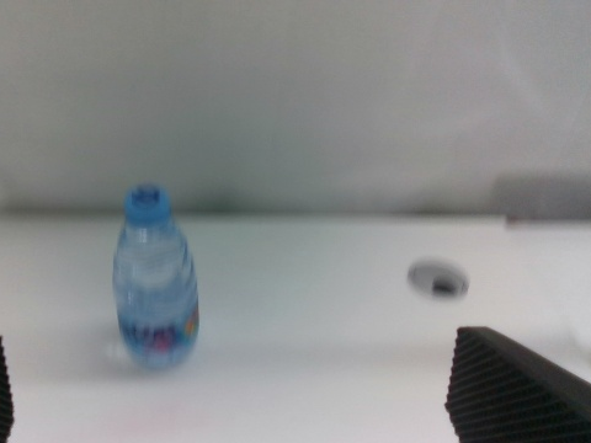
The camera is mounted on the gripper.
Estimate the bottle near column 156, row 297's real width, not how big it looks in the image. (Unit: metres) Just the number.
0.059
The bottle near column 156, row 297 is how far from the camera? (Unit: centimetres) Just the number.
39.6
